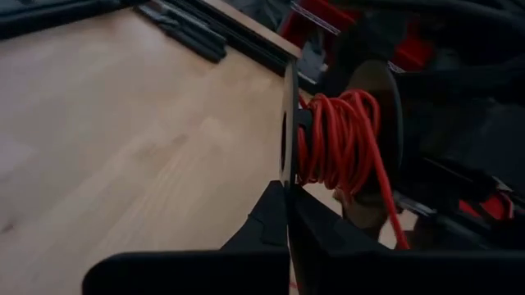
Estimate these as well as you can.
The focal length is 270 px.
> What is the distance between the surface at x=79, y=252 and the surface at x=144, y=126, measured point to point, in meters? Number only.
0.140
> What's the distance to the surface at x=350, y=148 from the camera position, in meters? Number only.
0.109
> Is the surface at x=315, y=132 less than 0.048 m away from where the picture was taken?
No.
> Say which is nearer to the lens: the surface at x=144, y=126 or the surface at x=42, y=204.
surface at x=42, y=204
> Report the depth value at the surface at x=251, y=118. Report lengths in meters. Number only.
0.374
> Quick one: depth of the surface at x=79, y=252, in meters? Number only.
0.185
